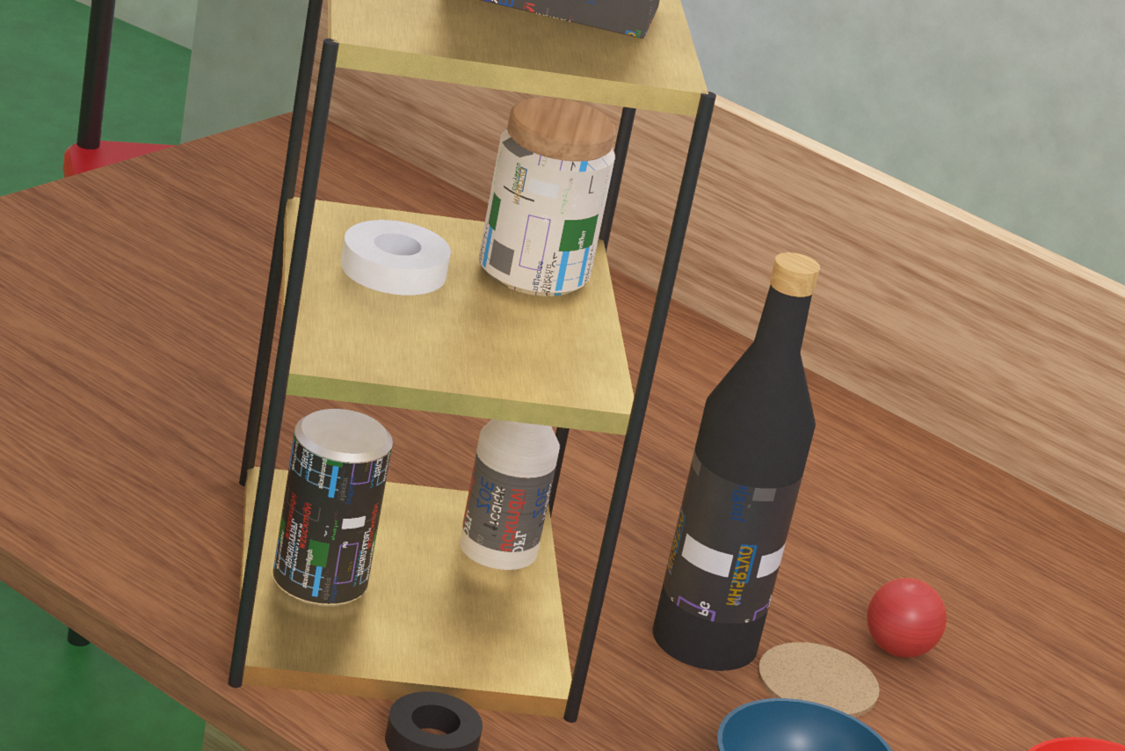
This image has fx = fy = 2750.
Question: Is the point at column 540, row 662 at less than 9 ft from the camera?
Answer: yes

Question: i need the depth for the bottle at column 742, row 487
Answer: roughly 6.1 ft

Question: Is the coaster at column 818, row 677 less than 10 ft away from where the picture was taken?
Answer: yes

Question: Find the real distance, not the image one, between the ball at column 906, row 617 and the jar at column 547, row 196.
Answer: roughly 1.3 ft

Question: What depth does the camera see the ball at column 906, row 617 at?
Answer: roughly 6.4 ft

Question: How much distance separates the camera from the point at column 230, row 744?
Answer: roughly 9.7 ft

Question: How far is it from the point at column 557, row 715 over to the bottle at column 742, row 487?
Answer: roughly 0.6 ft

